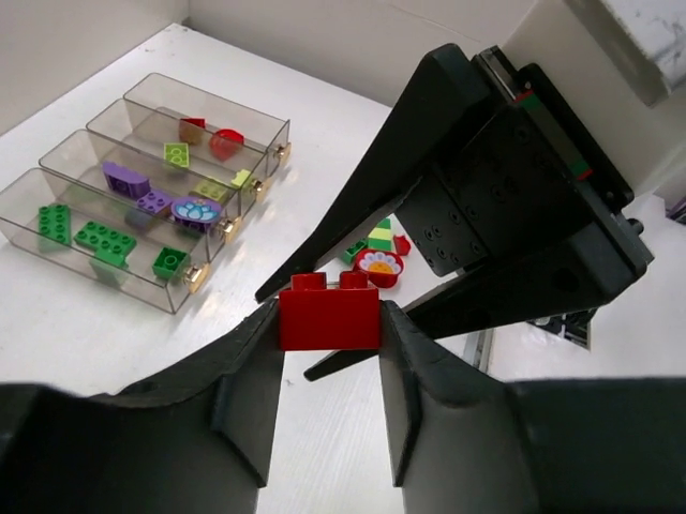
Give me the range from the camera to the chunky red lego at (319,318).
Approximately 5.4 in
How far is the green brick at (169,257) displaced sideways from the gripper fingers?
Left: 7.7 in
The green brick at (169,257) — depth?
Approximately 18.9 in
